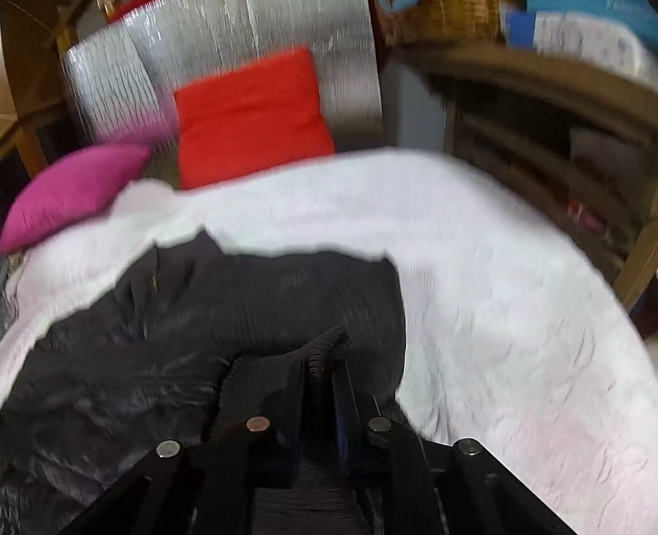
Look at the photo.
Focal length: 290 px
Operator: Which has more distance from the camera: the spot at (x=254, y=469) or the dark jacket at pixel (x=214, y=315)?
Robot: The dark jacket at pixel (x=214, y=315), it's more distant.
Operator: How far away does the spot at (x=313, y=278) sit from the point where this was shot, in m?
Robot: The spot at (x=313, y=278) sits about 0.261 m away.
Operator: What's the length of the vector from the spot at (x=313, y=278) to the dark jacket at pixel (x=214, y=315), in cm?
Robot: Somewhere around 9.8 cm.
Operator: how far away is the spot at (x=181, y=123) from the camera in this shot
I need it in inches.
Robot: It's 26.9 in away.
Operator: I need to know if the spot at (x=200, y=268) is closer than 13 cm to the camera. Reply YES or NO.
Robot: NO
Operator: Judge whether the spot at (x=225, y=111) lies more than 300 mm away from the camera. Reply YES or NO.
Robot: YES
